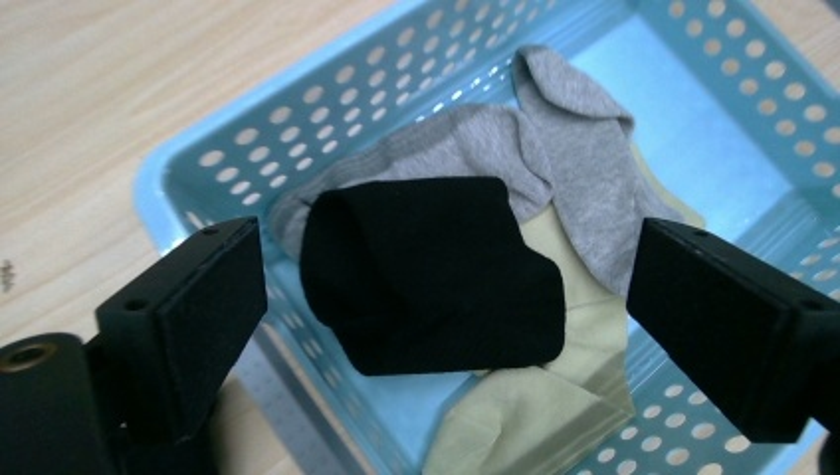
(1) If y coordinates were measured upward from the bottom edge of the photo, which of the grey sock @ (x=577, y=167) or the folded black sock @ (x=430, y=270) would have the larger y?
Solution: the grey sock
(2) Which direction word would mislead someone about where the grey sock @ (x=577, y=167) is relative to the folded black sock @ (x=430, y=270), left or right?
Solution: left
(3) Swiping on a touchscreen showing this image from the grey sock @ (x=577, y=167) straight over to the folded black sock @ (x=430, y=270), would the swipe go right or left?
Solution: left
